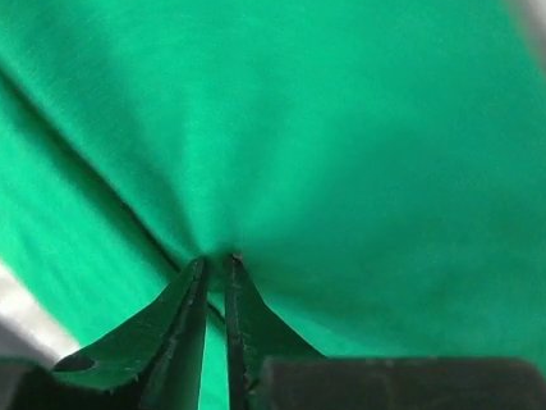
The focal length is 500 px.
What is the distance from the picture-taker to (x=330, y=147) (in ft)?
0.38

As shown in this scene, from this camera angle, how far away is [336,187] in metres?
0.12

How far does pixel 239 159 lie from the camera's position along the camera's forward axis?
5.16 inches

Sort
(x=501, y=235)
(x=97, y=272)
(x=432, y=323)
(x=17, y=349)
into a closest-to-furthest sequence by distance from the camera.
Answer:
(x=501, y=235) < (x=432, y=323) < (x=97, y=272) < (x=17, y=349)

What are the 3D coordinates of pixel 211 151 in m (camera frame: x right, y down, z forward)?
(-0.017, -0.014, 0.134)

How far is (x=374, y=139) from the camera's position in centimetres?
11.0

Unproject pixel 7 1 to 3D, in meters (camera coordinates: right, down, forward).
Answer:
(-0.072, -0.055, 0.129)

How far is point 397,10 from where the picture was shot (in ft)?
0.30

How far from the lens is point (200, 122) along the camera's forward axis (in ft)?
0.43

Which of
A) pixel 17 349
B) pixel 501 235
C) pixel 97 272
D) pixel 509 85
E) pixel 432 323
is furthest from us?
pixel 17 349

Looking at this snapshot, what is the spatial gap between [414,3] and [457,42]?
1.0 cm

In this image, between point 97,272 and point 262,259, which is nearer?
point 262,259

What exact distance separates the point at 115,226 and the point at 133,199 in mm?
19

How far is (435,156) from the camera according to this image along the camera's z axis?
0.11m

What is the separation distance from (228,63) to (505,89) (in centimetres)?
5.7

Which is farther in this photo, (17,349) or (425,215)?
(17,349)

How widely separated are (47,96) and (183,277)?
69 mm

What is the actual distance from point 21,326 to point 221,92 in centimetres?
23.7

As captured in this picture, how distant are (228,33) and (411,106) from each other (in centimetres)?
4.2

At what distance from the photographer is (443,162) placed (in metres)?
0.11

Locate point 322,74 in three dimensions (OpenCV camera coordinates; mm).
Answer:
(10, -27, 105)

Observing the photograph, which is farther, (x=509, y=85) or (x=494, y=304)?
(x=494, y=304)

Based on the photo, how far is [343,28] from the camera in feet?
0.32
